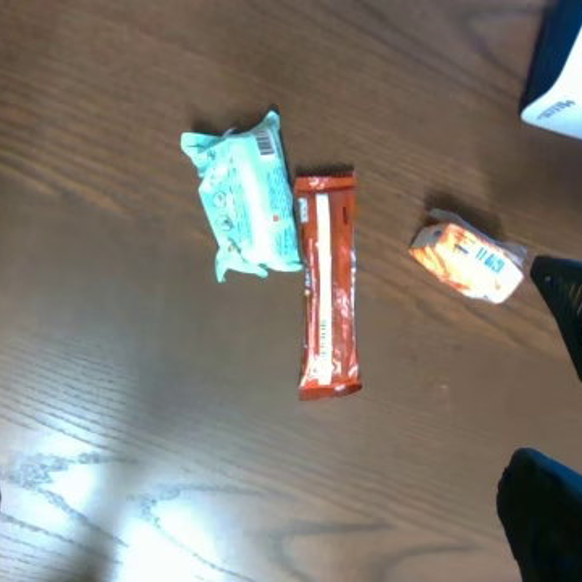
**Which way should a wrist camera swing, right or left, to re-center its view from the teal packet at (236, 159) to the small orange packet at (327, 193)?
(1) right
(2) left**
(1) right

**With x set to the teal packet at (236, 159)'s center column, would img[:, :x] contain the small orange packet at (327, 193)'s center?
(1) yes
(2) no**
(2) no

